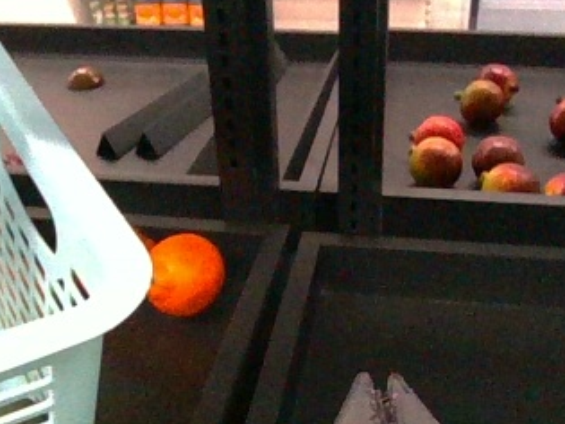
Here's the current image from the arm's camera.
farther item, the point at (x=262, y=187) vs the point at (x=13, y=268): The point at (x=262, y=187).
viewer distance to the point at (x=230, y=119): 32.1 in.
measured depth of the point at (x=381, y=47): 30.0 in.
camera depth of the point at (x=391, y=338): 30.3 in.
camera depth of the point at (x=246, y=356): 26.8 in.
